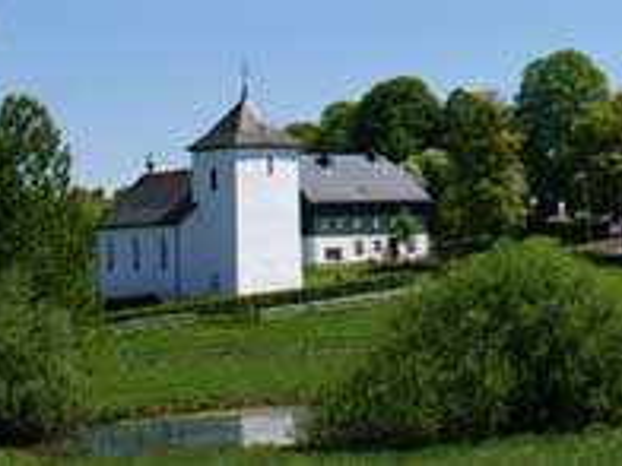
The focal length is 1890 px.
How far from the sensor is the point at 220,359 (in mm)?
51449

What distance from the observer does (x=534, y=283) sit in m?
29.3

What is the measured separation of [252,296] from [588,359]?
134 feet

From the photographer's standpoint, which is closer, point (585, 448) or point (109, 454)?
point (585, 448)

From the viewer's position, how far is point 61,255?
43.3m

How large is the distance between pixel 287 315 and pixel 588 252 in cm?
1895

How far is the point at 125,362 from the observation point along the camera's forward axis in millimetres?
52505

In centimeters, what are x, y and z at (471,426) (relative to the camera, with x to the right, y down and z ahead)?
(243, 295, 2875)

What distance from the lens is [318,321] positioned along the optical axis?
197ft

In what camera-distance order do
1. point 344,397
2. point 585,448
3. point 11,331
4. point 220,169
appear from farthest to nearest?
point 220,169 → point 11,331 → point 344,397 → point 585,448

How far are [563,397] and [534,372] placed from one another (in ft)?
1.96

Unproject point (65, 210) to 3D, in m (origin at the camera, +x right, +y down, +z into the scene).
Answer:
(-5.52, -0.50, 44.09)

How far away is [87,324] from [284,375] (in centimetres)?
549

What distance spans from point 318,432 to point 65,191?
51.0ft

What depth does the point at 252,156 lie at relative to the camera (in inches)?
3026

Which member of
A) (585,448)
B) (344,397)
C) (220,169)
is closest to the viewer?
(585,448)

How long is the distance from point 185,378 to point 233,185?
3004cm

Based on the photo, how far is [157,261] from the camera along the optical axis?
8078 centimetres

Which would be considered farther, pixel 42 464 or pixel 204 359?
pixel 204 359

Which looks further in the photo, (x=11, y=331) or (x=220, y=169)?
(x=220, y=169)

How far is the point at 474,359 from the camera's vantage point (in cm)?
2868

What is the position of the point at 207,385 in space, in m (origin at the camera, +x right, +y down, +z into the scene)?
(-2.38, 3.57, 45.11)

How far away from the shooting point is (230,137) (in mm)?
76612
